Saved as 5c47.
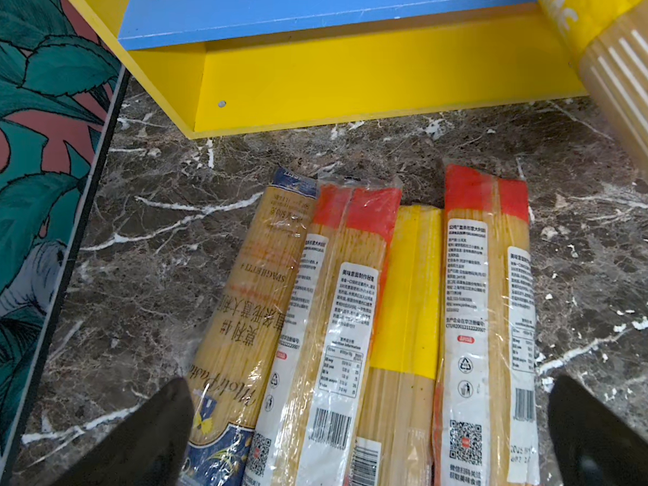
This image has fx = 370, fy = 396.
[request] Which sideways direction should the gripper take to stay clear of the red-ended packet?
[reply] Left
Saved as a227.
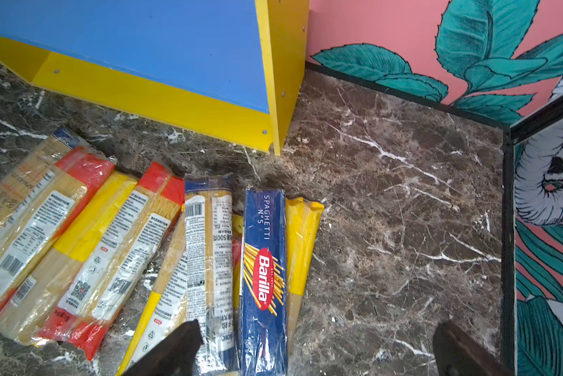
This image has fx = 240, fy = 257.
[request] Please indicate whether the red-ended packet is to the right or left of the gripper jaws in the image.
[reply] Left
